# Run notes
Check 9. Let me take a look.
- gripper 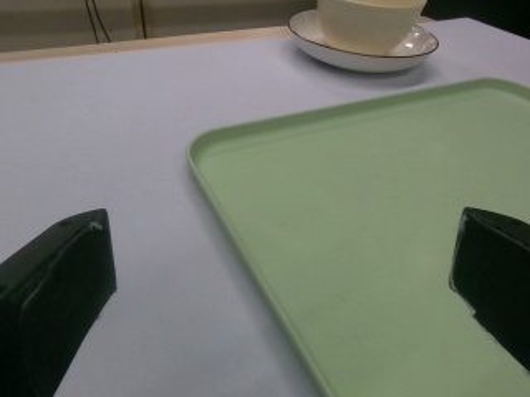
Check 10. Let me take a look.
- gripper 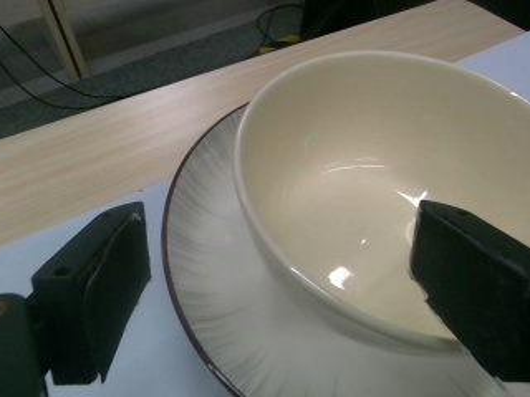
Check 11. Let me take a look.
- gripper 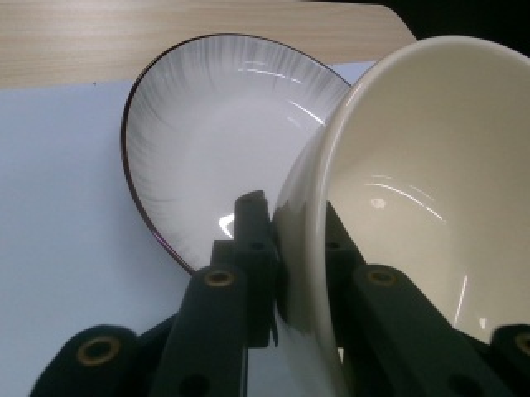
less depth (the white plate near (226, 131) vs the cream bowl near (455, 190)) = the cream bowl
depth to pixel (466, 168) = 130 mm
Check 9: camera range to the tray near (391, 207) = 251 mm
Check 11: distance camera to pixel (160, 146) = 193 mm
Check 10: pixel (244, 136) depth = 128 mm
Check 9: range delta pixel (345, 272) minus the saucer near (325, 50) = -185 mm
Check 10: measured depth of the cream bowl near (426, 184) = 181 mm
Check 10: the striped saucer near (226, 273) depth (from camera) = 163 mm
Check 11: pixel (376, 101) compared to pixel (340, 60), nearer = pixel (376, 101)
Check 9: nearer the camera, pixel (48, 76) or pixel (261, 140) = pixel (261, 140)
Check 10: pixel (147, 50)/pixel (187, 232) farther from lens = pixel (147, 50)
